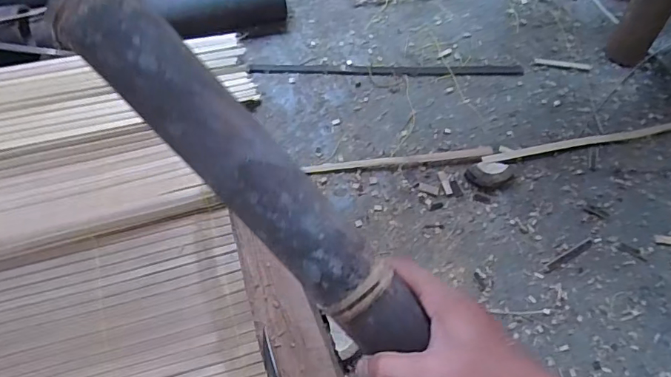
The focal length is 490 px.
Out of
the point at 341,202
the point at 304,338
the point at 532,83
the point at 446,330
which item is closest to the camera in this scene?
the point at 446,330

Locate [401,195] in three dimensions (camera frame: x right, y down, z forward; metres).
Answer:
(0.095, 0.010, 0.699)

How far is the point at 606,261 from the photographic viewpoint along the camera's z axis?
0.654m

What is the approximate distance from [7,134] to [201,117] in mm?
588

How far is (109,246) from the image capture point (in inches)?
23.86

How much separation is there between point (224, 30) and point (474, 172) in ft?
1.510

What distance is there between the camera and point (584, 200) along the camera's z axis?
0.693m

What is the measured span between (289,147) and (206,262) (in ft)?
0.737

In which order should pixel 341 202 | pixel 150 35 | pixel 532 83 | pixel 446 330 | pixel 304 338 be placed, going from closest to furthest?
pixel 150 35 → pixel 446 330 → pixel 304 338 → pixel 341 202 → pixel 532 83

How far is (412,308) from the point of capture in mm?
345

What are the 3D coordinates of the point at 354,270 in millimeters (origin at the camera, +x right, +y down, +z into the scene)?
(13, 55, 324)

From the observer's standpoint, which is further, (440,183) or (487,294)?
(440,183)

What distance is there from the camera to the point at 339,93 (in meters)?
0.779

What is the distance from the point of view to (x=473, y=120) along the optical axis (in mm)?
751

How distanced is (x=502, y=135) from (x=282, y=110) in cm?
34.0

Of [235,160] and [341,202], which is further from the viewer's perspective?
[341,202]

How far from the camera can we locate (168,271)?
59.5 centimetres

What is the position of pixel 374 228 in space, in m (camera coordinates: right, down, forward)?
(0.054, 0.056, 0.676)

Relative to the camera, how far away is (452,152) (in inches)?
28.56

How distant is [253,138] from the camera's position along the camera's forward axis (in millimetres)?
312

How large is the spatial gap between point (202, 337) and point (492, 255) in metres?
0.388

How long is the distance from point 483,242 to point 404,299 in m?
0.362

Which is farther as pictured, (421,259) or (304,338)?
(421,259)
